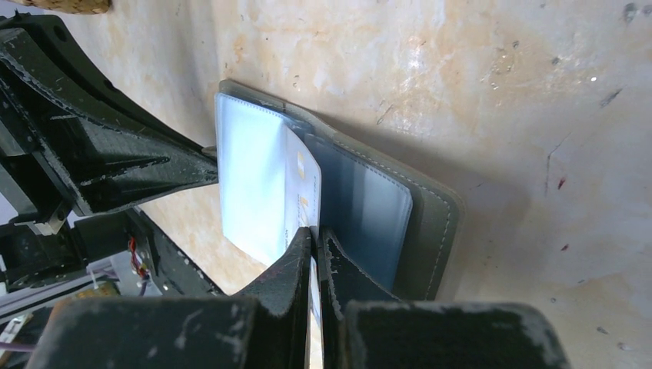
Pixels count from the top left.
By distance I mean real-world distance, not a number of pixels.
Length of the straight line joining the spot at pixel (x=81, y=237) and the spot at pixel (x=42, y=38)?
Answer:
35.8 cm
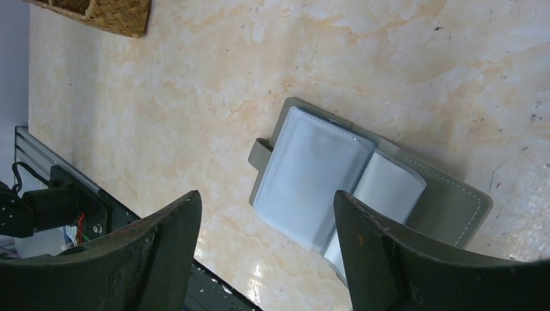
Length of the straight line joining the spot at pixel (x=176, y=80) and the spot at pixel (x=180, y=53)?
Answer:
2.9 cm
